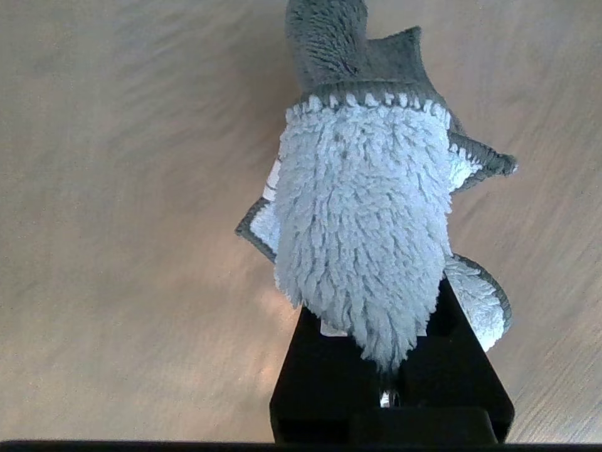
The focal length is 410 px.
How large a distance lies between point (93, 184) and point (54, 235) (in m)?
0.043

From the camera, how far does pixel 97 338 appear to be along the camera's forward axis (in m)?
0.293

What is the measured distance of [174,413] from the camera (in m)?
0.325

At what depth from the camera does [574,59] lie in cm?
27.3

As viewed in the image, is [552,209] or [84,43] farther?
[552,209]

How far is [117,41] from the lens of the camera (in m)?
0.224

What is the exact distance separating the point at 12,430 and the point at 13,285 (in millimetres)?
130

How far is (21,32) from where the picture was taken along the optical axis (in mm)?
225

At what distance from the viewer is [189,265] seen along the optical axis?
28.0 cm

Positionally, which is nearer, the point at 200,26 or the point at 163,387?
the point at 200,26

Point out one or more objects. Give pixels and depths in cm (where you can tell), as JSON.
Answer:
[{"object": "fluffy whitish cloth", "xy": [365, 214]}, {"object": "floor", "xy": [89, 220], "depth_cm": 26.0}]

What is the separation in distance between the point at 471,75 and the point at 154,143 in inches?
8.22

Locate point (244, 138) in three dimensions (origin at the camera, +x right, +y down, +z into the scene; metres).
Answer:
(-0.035, -0.055, 0.260)

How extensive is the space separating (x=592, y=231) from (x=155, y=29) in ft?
1.152

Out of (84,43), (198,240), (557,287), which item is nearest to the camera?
(84,43)

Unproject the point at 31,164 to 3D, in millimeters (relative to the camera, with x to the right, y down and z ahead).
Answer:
(-151, -35, 243)

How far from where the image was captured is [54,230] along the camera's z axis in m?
0.260

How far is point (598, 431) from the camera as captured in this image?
0.418 meters
